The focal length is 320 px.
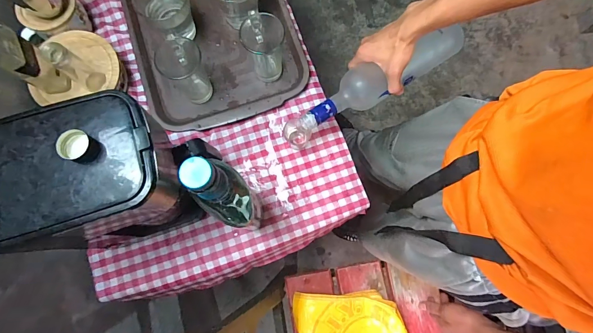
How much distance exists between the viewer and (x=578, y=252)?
27.4 centimetres

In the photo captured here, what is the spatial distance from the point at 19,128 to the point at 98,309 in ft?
1.131

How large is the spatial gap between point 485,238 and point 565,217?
10.4cm

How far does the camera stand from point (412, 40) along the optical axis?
1.596ft

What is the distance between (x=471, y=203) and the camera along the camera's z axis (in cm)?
39.2

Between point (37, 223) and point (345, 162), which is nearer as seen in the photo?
point (37, 223)

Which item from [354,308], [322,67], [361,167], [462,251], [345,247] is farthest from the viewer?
[322,67]

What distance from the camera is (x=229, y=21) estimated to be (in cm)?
62.3

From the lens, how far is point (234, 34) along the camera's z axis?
63.3 centimetres

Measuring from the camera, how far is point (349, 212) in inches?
22.50

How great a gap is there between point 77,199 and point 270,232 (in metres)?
0.307

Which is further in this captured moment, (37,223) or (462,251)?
(462,251)

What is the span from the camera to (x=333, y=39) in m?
1.381

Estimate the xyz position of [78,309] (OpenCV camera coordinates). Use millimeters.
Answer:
(-336, 220, 499)

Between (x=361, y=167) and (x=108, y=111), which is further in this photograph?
(x=361, y=167)

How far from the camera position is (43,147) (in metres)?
0.330

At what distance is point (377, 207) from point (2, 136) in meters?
0.953

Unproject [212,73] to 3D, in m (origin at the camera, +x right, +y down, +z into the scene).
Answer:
(-0.160, -0.178, 0.620)

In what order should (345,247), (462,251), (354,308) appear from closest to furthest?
1. (462,251)
2. (354,308)
3. (345,247)

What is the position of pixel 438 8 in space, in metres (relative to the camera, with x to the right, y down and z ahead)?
(0.191, -0.213, 0.436)

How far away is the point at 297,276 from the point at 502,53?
129.8 cm

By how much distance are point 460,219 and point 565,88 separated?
0.193 m

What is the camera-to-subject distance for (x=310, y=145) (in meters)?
0.595
